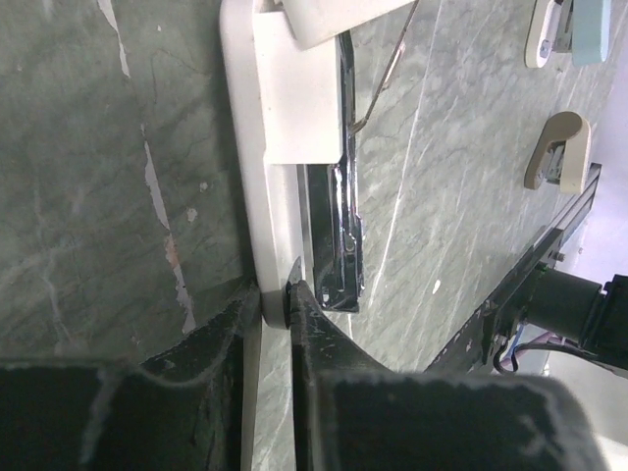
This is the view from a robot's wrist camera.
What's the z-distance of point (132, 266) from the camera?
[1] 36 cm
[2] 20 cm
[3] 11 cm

3

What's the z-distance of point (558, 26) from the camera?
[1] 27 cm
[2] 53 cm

1

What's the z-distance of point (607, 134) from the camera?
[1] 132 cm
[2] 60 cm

2

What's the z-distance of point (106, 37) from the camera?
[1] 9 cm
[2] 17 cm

1

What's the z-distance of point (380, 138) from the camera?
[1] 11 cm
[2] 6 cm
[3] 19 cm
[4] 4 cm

3

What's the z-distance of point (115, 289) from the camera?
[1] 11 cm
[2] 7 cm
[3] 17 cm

1

